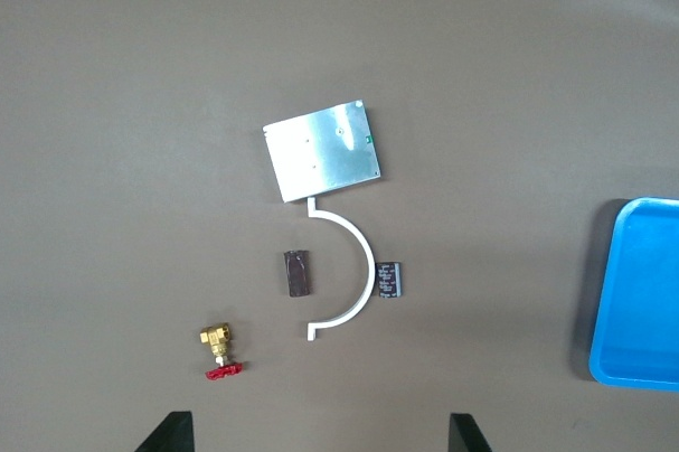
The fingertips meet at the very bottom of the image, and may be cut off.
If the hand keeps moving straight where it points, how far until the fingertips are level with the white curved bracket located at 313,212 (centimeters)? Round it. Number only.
43
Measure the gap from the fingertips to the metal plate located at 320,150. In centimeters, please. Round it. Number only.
44
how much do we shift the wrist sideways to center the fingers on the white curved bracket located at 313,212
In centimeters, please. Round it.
left: 4
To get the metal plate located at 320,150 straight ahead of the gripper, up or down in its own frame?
up
